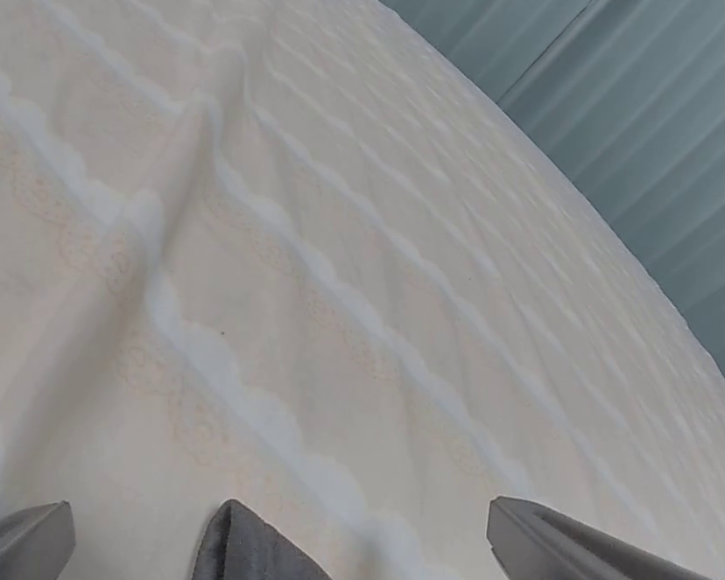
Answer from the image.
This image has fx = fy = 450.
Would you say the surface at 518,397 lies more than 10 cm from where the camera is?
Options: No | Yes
Yes
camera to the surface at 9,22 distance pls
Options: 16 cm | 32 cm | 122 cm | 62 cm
16 cm
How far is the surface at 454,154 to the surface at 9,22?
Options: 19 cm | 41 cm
41 cm
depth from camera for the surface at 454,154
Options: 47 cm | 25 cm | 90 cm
47 cm
